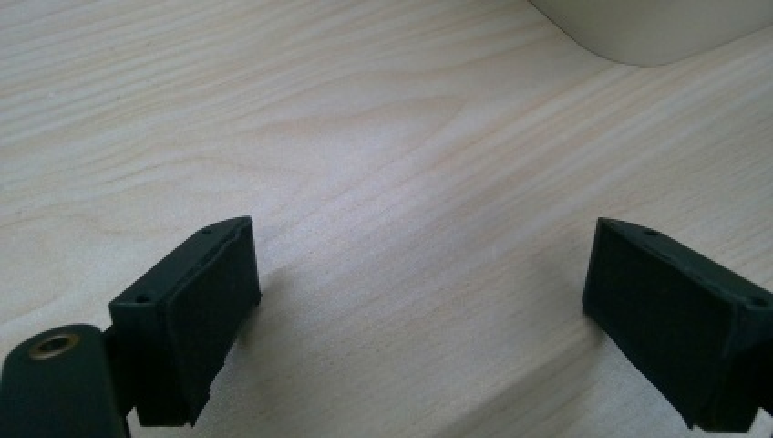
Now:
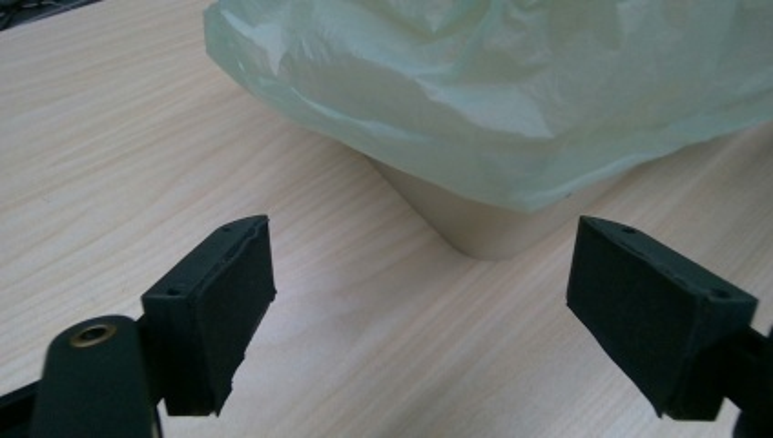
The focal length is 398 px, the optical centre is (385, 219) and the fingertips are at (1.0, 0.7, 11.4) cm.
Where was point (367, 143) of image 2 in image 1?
out of view
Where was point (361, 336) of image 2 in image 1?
[451, 122]
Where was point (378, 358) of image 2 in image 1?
[470, 149]
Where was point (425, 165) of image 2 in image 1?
out of view
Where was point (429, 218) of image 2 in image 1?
[547, 12]
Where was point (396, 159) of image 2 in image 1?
out of view
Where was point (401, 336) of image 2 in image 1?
[505, 130]
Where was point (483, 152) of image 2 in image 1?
out of view
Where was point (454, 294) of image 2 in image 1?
[580, 95]
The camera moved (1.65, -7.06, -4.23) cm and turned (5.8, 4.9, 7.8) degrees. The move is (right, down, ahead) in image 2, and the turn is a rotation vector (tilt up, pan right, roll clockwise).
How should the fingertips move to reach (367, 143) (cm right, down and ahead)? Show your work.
In image 1: out of view, so can't triangulate
Estimated depth ≈ 14.4 cm
Right of the camera = (x − centre x) × depth / focal length = (367 − 385) × 14.4 / 398 = -0.7 cm
Down from the camera = (y − centre y) × depth / focal length = (143 − 219) × 14.4 / 398 = -2.7 cm
Offset = (right, down, depth) − fingertips = (-0.7, -2.7, 14.4) − (1.0, 0.7, 11.4) = (-1.7, -3.4, 3.0) cm
Between the fingers? no
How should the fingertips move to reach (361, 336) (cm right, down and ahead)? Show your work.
In image 1: (451, 122)
Lens distortion: small
Without the rotation = (451, 122) rotated by (-5.8, -4.9, -7.8) degrees = (405, 159)
Parallax in y = 159 − 336 = -177 px
Pixels from centre = 159 − 219 = -60 px
Depth = (focal length × move down − pixels from centre × move ahead) / parallax = (398 × (-7.06) − (-60) × (-4.23)) / (-177) = (-2809.88 − 253.8) / (-177) = -3063.68 / (-177) = 17.3 cm
Right of the camera = (x − centre x) × depth / focal length = (361 − 385) × 17.3 / 398 = -1.0 cm
Down from the camera = (y − centre y) × depth / focal length = (336 − 219) × 17.3 / 398 = 5.1 cm
Offset = (right, down, depth) − fingertips = (-1.0, 5.1, 17.3) − (1.0, 0.7, 11.4) = (-2.0, 4.4, 5.9) cm
Between the fingers? no
